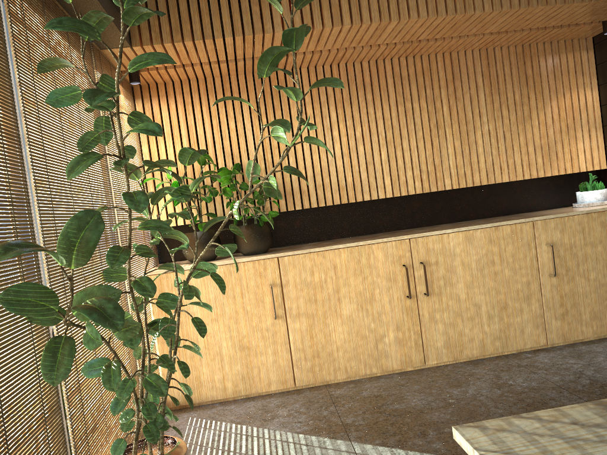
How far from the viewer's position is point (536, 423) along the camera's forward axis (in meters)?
1.55

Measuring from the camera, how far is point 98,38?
2080 millimetres

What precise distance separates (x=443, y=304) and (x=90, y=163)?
365 centimetres

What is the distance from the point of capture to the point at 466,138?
5550mm

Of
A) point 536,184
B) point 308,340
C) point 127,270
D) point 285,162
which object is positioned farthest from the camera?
point 536,184

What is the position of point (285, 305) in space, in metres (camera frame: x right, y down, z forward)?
(-0.16, 0.71, 4.78)

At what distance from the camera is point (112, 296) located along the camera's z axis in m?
2.14

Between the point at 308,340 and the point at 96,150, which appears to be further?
the point at 308,340

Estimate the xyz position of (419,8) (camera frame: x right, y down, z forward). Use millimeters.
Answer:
(954, -1794, 4307)

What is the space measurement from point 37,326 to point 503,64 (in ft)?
16.9

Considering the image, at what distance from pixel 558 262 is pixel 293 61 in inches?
142

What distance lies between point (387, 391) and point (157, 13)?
3583 mm

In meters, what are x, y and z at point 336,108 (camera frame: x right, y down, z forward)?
(0.34, -1.24, 5.46)

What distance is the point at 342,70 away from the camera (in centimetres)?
540

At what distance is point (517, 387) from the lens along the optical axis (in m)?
4.20

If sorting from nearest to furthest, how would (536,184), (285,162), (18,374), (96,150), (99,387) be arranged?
1. (18,374)
2. (99,387)
3. (96,150)
4. (285,162)
5. (536,184)

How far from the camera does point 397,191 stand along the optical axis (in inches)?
216

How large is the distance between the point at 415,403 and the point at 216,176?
2369 millimetres

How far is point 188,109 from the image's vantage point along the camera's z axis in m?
5.25

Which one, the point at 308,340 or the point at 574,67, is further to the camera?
the point at 574,67

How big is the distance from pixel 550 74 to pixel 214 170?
3712mm

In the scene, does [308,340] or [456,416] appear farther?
[308,340]

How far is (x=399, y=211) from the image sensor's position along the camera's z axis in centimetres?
570
